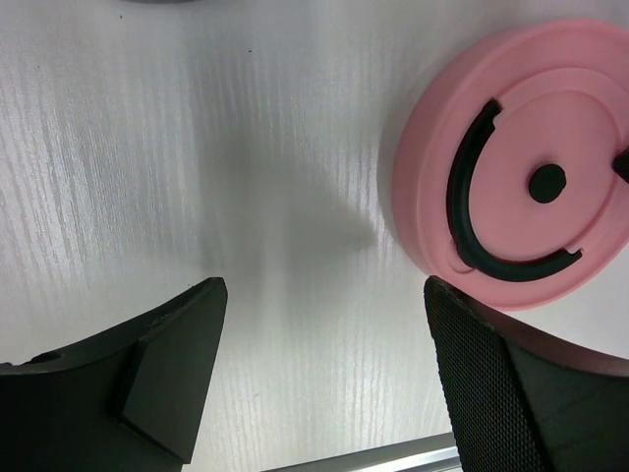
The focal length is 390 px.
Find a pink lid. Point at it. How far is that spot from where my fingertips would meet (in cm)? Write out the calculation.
Where the fingertips would meet: pixel (322, 286), depth ≈ 14.9 cm
Pink lid: pixel (507, 186), depth ≈ 15.9 cm
Ahead = object depth − fingertip depth = 15.9 − 14.9 = 1.0 cm
Right of the fingertips ≈ 7.7 cm
Down from the fingertips ≈ -4.0 cm
Distance = √(ahead² + right² + down²) = √(1.0² + 7.7² + (-4.0)²) = 8.7 cm
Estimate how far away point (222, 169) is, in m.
0.144
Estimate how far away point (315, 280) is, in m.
0.170
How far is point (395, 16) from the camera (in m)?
0.139
